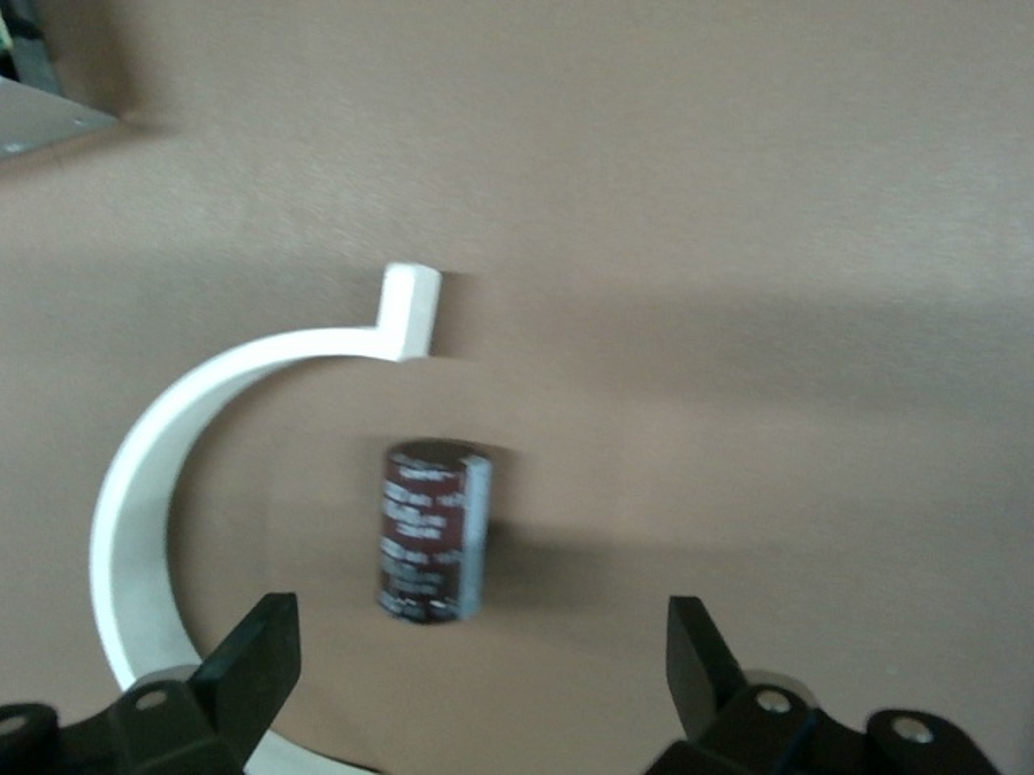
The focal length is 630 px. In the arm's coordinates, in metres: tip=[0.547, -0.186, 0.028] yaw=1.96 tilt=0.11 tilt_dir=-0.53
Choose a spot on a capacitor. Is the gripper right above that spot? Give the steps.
Capacitor: at (432, 530)
Where the gripper would land: (499, 573)
Gap right in the picture: about -0.013 m
Gap up in the picture: about 0.026 m
Picture right, in the arm's axes = (cos(yaw), sin(yaw)) = (cos(1.96), sin(1.96)) = (-0.379, 0.925)
Picture up, in the arm's axes = (-sin(yaw), cos(yaw)) = (-0.925, -0.379)
Move = gap right * picture right + gap up * picture up = -0.013 * (-0.379, 0.925) + 0.026 * (-0.925, -0.379) = (-0.019, -0.022) m
New position = tip + move = (0.547, -0.186) + (-0.019, -0.022) = (0.528, -0.208) m
Distance to move = sqrt((-0.019)^2 + (-0.022)^2) = 0.029 m
Lined up (within 0.02 m)? 0.029 >= 0.02, so no
